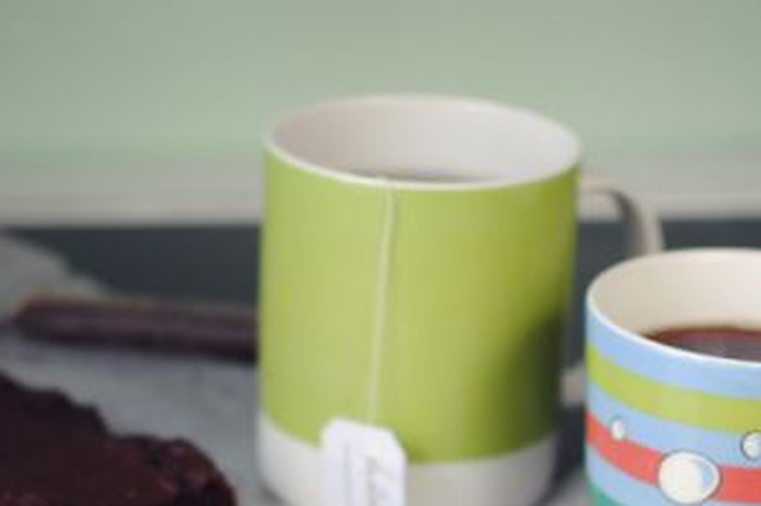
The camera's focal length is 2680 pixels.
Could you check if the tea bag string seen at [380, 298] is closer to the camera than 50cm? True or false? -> False.
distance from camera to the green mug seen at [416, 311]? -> 69.5cm.
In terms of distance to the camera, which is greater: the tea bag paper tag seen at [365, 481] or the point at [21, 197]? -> The point at [21, 197].
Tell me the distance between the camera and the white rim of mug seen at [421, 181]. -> 73.3cm.
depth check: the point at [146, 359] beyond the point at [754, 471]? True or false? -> True.
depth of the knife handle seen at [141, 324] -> 81.1cm.
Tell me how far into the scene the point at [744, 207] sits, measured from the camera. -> 89.4cm.
